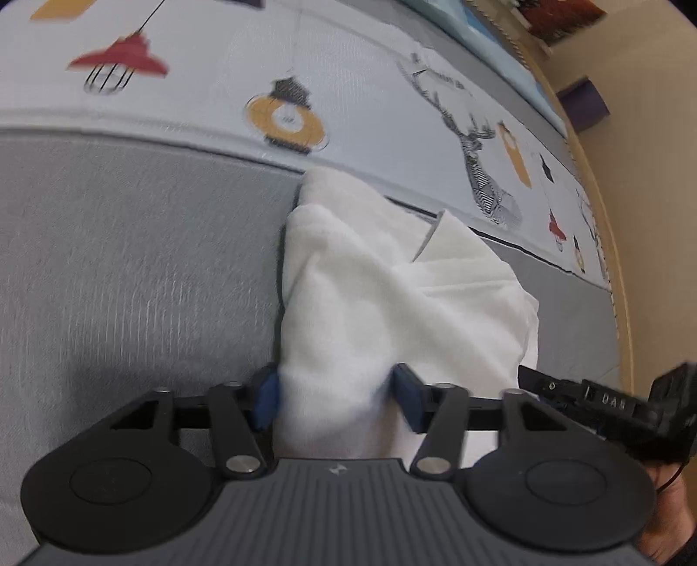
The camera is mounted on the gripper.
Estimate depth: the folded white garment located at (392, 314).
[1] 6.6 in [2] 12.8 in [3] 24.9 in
[1] 6.6 in
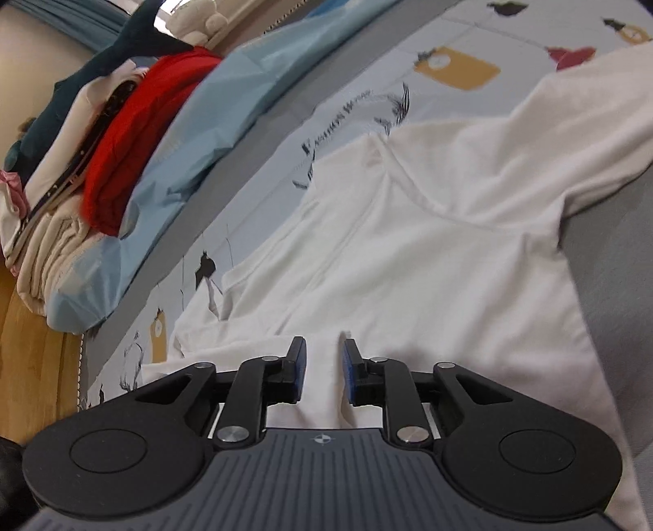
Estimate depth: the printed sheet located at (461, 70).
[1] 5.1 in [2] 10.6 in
[2] 10.6 in
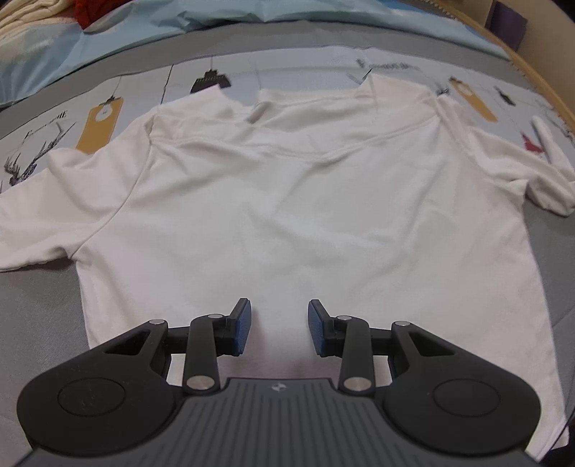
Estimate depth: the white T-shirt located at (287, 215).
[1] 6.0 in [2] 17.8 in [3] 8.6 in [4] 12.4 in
[3] 8.6 in
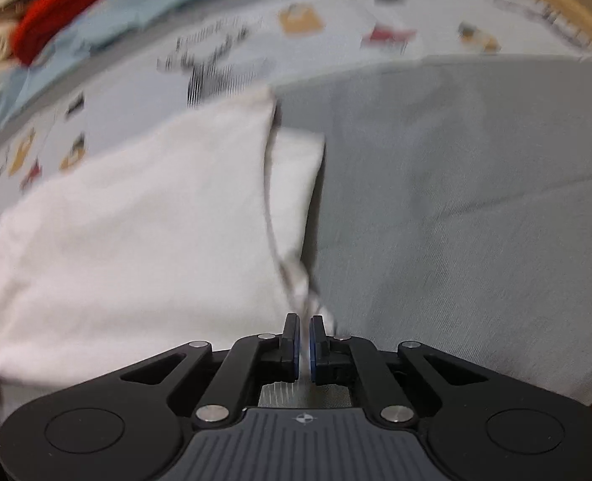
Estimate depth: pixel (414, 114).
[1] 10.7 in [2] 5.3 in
[1] 10.7 in
